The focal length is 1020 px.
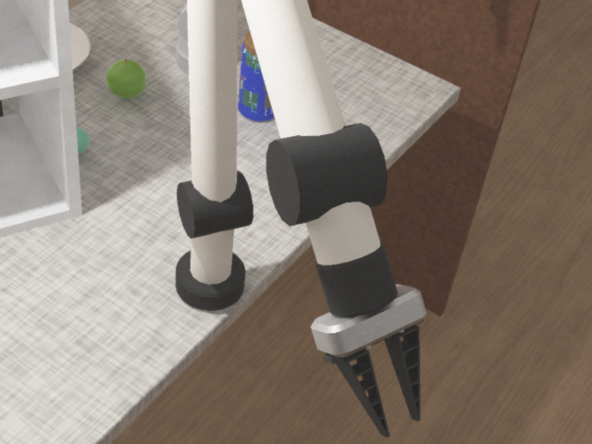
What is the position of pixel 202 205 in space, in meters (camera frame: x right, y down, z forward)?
(-0.115, -0.020, 1.250)

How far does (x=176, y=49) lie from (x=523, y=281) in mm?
1295

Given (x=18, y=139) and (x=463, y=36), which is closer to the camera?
(x=18, y=139)

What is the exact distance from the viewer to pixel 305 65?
2.797 feet

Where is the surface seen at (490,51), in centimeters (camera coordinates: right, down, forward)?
(38.6, -33.8, 202.5)

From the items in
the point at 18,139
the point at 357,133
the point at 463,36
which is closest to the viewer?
the point at 357,133

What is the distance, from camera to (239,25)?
6.081 ft

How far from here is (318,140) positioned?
82.1 centimetres

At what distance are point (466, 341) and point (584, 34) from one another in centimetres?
150.8

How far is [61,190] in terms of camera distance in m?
1.47

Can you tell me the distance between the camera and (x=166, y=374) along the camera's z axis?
4.234 ft

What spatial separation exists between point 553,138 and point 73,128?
2.05m

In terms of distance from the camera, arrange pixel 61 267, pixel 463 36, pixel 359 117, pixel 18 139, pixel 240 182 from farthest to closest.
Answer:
1. pixel 463 36
2. pixel 359 117
3. pixel 18 139
4. pixel 61 267
5. pixel 240 182

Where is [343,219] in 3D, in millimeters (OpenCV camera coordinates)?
(38, -2, 826)

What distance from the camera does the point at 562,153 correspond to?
305.1 centimetres

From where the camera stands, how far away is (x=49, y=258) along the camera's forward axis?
1.41m

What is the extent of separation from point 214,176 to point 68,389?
0.32 metres

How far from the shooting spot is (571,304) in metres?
2.62

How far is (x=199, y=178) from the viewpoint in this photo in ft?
4.08

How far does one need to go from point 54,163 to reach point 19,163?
0.261 ft

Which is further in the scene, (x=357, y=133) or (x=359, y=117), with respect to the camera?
(x=359, y=117)

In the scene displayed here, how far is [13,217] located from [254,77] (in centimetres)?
43.1
